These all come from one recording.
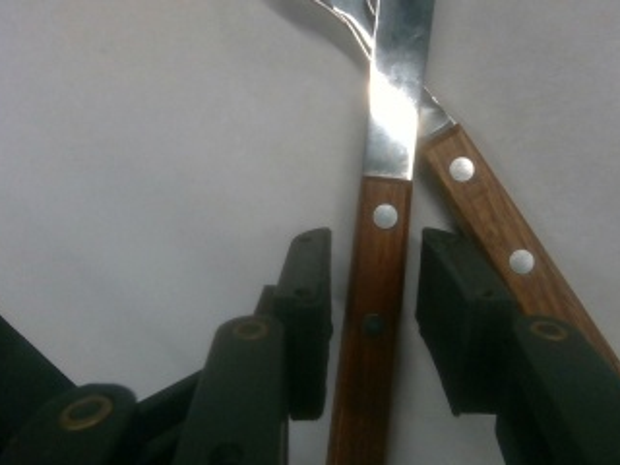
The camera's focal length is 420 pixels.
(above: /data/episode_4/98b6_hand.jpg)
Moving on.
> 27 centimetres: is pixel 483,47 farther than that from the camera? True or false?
False
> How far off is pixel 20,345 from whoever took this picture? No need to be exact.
About 13 centimetres
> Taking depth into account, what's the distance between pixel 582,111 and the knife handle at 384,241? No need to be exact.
About 6 centimetres
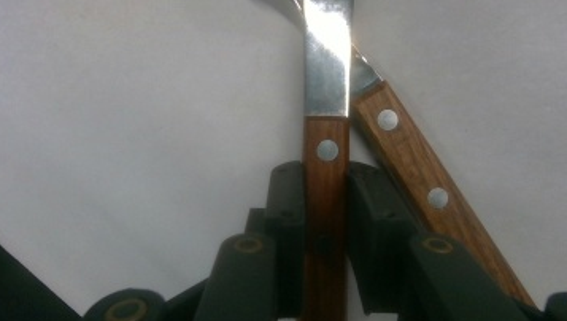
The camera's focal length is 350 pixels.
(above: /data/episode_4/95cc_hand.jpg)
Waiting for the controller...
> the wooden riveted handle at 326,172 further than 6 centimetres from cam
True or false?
True
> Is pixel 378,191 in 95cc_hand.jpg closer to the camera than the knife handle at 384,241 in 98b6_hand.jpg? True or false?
True
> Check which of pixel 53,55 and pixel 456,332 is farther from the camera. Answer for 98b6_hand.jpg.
Pixel 53,55
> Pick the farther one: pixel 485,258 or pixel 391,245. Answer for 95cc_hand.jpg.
Pixel 485,258
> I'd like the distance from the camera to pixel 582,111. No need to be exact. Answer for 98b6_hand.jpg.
About 11 centimetres
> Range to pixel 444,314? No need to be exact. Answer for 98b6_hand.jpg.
About 8 centimetres
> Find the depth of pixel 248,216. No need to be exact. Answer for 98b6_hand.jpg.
About 12 centimetres
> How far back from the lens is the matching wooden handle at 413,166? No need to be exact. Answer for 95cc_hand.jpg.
About 10 centimetres
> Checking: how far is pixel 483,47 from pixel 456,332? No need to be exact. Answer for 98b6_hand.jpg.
About 8 centimetres
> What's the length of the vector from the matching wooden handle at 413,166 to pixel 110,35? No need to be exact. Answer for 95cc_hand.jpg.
About 11 centimetres
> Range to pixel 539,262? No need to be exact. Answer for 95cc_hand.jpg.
About 11 centimetres
